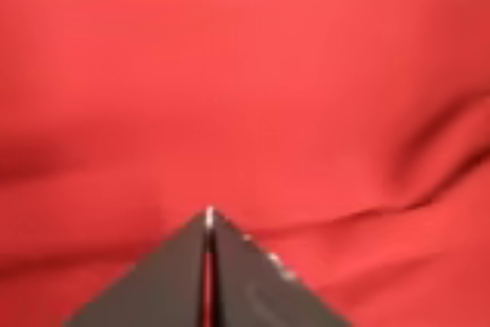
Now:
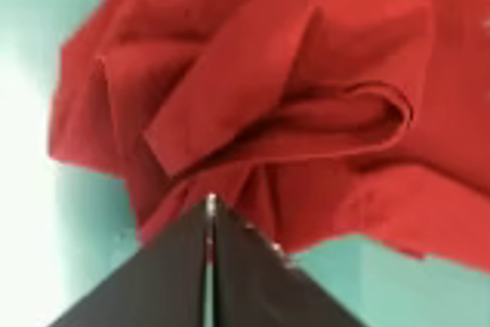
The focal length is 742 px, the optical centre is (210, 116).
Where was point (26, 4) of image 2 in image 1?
out of view
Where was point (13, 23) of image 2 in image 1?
out of view
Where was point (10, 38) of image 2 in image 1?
out of view
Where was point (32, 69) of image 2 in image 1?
out of view
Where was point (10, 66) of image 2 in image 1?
out of view
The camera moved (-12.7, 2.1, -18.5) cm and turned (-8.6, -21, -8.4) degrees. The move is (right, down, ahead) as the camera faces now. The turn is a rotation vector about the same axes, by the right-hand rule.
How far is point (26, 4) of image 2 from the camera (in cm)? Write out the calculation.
Same point in image 1: out of view, so can't triangulate
Depth by eye ~ 40.5 cm
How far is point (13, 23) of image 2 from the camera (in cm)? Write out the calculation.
Same point in image 1: out of view, so can't triangulate
Depth by eye ~ 40.3 cm
